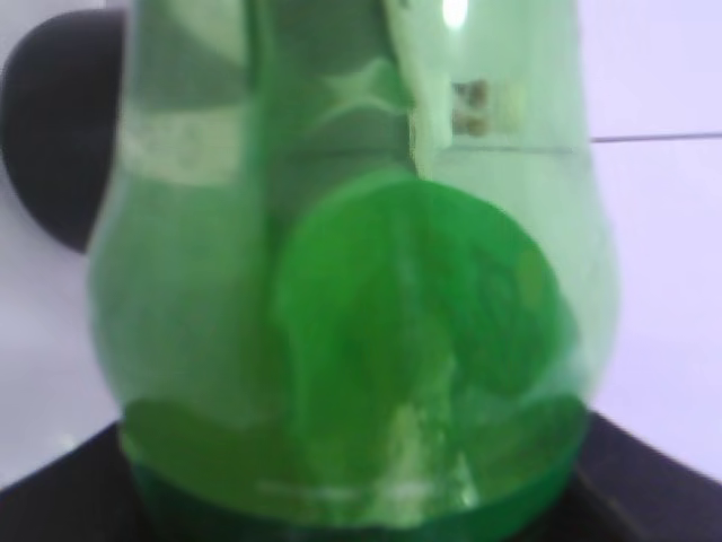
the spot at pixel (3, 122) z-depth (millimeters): 150
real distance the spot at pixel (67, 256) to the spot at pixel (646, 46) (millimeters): 298
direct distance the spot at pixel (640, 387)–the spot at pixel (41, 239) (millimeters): 288
